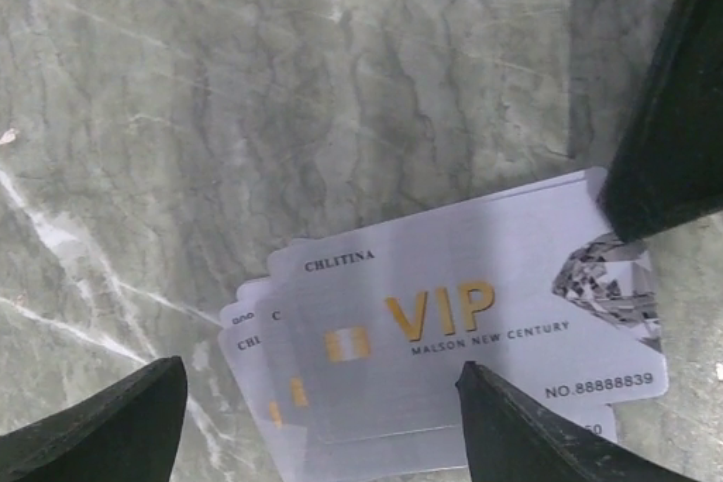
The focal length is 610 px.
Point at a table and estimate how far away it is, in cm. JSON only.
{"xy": [31, 174], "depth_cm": 17.5}
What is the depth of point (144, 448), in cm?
12.0
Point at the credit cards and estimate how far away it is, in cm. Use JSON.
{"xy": [427, 357], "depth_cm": 15.7}
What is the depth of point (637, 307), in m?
0.146
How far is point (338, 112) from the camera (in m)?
0.154
